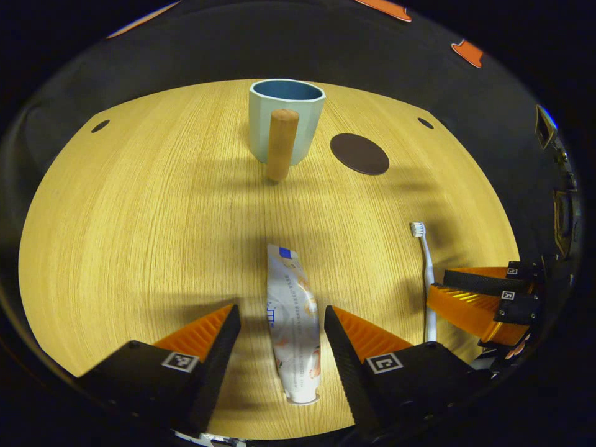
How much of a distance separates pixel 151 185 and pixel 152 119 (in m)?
0.235

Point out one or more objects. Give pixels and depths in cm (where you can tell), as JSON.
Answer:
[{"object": "toothbrush", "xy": [426, 261]}, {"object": "wooden desktop", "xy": [130, 217], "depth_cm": 17.7}, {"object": "dark round coaster", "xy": [359, 153], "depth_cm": 27.4}, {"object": "toothpaste tube", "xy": [291, 323]}, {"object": "light-blue cup", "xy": [285, 118]}]

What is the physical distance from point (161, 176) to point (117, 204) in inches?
3.08

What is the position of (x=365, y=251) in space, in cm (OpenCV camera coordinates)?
(7.2, 3.3, 20.1)

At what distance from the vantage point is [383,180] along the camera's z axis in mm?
256

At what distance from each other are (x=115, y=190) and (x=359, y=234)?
1.089 feet

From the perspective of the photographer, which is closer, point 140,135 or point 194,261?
point 194,261

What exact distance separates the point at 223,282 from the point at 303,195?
135mm

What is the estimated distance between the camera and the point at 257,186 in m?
0.220

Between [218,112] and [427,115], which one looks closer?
[218,112]

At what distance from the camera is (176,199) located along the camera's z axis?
197mm

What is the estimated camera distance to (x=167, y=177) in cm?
21.0

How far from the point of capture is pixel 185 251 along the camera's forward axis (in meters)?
0.172

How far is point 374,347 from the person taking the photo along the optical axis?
3.15 inches

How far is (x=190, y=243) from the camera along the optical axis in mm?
176

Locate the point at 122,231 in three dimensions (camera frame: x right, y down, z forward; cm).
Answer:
(-20.6, 1.0, 16.7)

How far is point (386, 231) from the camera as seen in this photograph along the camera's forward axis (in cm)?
21.7
